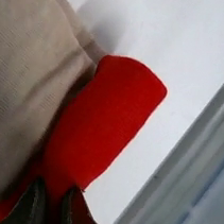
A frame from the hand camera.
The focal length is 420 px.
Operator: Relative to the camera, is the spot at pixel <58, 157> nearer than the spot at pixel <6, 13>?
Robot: no
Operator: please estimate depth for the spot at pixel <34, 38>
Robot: The spot at pixel <34, 38> sits about 126 mm away.
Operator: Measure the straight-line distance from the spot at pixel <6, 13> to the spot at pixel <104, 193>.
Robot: Estimated: 124 mm.
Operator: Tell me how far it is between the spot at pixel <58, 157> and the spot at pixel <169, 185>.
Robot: 147 mm
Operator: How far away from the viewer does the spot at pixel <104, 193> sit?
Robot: It's 215 mm away.
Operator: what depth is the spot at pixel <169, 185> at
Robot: Estimated at 270 mm.
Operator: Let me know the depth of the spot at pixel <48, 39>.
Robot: The spot at pixel <48, 39> sits about 131 mm away.
